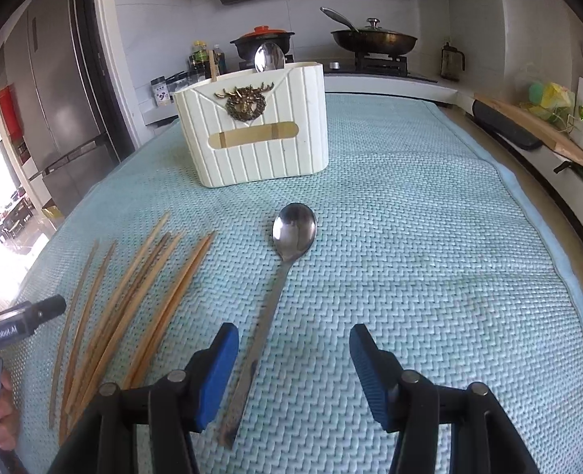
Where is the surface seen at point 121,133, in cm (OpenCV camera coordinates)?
(-61.2, -39.3, 68.9)

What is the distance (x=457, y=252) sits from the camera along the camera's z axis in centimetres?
17.2

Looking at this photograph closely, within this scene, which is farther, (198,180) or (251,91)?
(198,180)

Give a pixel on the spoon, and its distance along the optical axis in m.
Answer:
(292, 233), 0.187 m

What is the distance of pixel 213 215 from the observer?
24.0cm

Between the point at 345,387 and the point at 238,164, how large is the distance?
9.40 inches

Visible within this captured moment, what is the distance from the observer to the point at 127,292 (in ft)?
0.60

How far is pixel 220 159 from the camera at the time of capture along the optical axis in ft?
0.85

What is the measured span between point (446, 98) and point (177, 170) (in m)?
0.71

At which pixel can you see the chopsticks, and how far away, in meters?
(134, 301), 0.171 meters

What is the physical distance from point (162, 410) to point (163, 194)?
0.30 m

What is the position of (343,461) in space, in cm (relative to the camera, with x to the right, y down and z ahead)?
(2.6, 11.0, 8.3)

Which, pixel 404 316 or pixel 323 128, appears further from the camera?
pixel 323 128

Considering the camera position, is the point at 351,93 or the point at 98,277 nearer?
the point at 98,277

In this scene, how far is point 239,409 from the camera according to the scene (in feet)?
0.36

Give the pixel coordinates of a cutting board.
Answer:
[539,131]

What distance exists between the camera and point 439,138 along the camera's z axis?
35.3 centimetres

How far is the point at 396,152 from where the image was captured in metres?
0.30

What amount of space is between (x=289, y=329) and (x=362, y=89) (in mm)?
670

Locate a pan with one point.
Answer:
(373,38)

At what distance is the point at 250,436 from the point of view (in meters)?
0.10

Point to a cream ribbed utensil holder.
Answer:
(256, 131)
